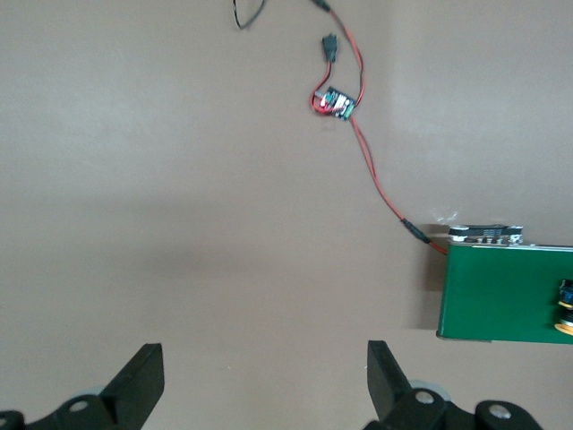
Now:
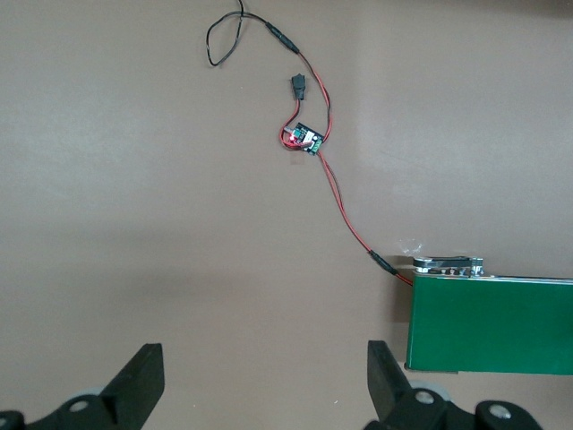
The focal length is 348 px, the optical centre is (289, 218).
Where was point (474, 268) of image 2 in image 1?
[512, 236]
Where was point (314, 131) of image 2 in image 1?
[346, 95]
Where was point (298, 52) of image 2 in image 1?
[329, 10]
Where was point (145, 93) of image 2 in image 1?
[172, 60]
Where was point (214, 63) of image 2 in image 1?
[241, 25]
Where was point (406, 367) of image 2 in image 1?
[437, 335]
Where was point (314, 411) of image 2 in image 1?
[344, 376]
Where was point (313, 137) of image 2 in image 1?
[345, 101]
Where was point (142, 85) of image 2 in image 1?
[169, 51]
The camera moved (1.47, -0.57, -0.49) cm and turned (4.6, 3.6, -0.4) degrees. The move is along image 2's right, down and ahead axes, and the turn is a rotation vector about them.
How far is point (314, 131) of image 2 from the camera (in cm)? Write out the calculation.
Match in image 1: (346, 95)
Lens distortion: small
Corrected for the turn = (346, 95) rotated by (-4.6, -3.6, 0.4) degrees = (323, 127)
Shift in x = 323 − 314 = 9 px, too small to triangulate
Estimated depth ≈ 56.9 cm
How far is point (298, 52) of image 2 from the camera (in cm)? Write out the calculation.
Match in image 1: (329, 10)
Lens distortion: small
Corrected for the turn = (329, 10) rotated by (-4.6, -3.6, 0.4) degrees = (307, 47)
Shift in x = 307 − 298 = 9 px, too small to triangulate
Estimated depth ≈ 55.4 cm
